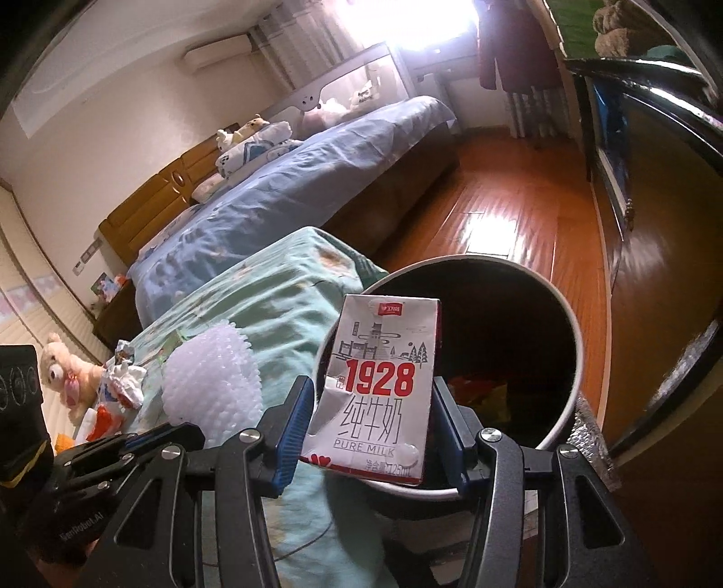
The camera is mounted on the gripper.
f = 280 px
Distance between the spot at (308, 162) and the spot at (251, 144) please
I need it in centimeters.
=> 107.5 cm
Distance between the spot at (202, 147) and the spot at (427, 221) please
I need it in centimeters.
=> 234.2 cm
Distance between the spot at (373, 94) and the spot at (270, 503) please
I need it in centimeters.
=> 205.0 cm
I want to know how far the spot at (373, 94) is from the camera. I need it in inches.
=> 57.4 in
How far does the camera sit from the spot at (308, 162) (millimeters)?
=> 789 mm
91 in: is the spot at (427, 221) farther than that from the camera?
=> no
